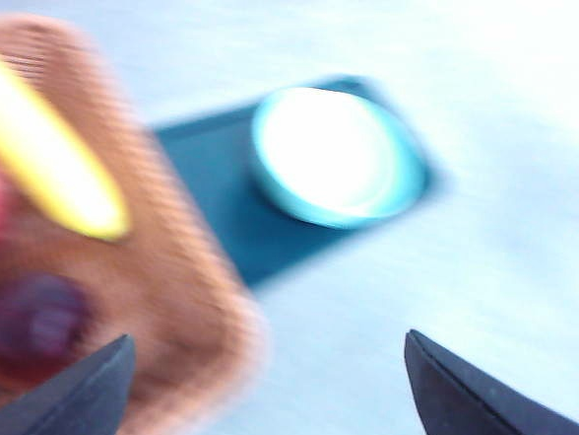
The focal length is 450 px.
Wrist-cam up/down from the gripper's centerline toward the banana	up
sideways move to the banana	16 cm left
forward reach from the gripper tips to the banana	17 cm
